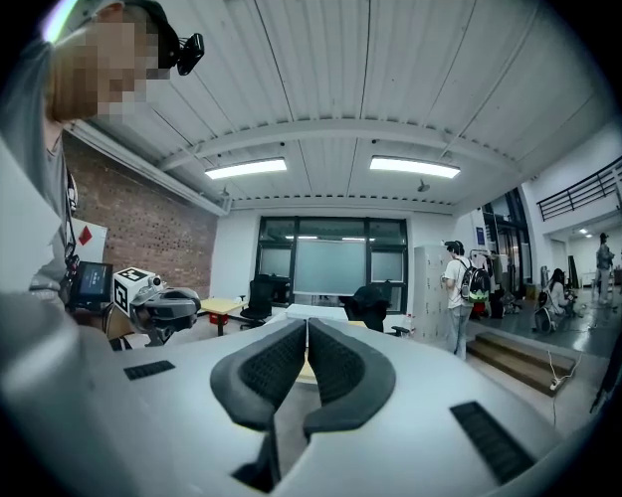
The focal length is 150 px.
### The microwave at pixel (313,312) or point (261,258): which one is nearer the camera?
The microwave at pixel (313,312)

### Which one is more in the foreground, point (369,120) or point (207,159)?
Point (369,120)

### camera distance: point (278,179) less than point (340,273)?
Yes

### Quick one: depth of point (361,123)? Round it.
1.3 meters

